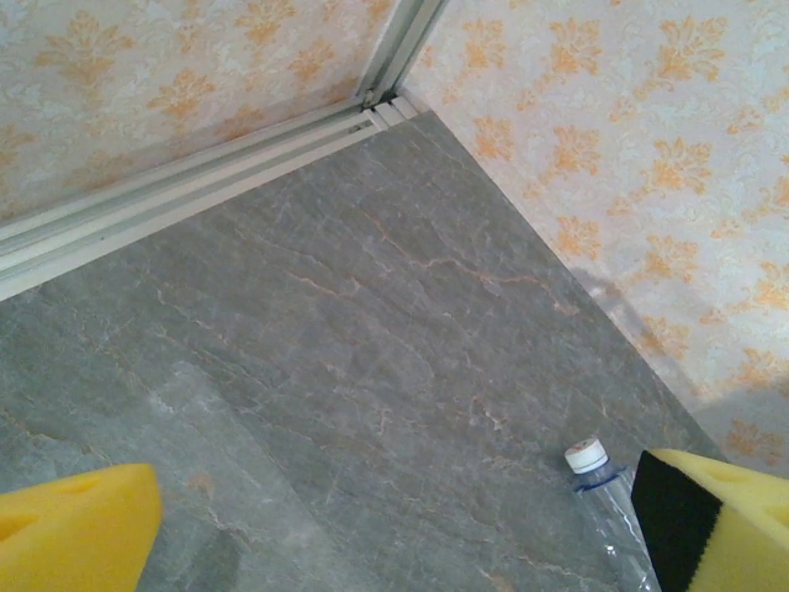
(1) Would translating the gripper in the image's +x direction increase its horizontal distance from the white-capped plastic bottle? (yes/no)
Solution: no
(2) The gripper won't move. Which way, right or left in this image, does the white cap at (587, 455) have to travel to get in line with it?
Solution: left
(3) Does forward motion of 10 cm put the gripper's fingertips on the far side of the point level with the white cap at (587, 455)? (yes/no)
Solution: no
